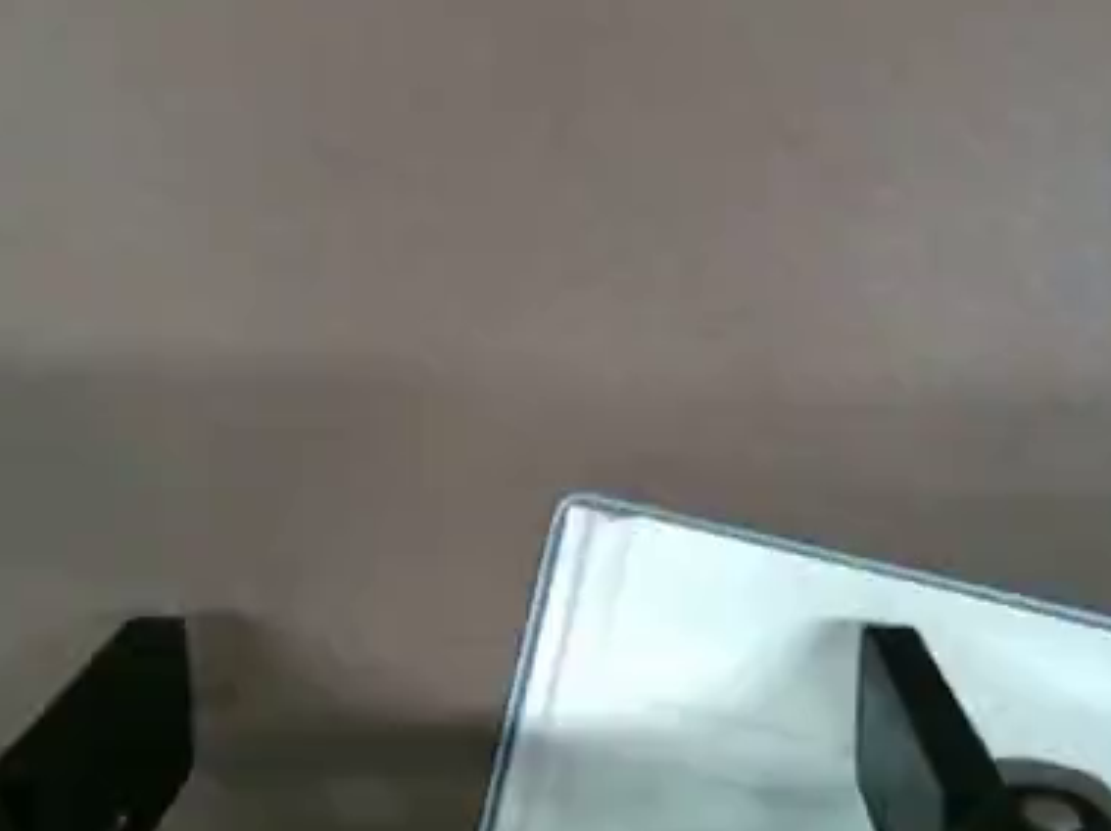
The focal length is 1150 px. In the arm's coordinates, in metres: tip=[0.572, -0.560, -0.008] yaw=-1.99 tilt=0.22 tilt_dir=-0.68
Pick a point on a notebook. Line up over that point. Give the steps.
Notebook: pixel (674, 811)
Going straight down, the gripper lands at: (529, 638)
Error right in the picture: about 0.018 m
Error up in the picture: about -0.019 m
Picture right, in the arm's axes = (cos(yaw), sin(yaw)) = (cos(-1.99), sin(-1.99)) = (-0.407, -0.913)
Picture up, in the arm's axes = (-sin(yaw), cos(yaw)) = (0.913, -0.407)
Move = error right * picture right + error up * picture up = 0.018 * (-0.407, -0.913) + (-0.019) * (0.913, -0.407) = (-0.025, -0.009) m
Goal = tip + move = (0.572, -0.560) + (-0.025, -0.009) = (0.547, -0.569) m
Length of the move = sqrt((-0.025)^2 + (-0.009)^2) = 0.027 m
Lined up before the move (within 0.02 m)? 0.027 >= 0.02, so no
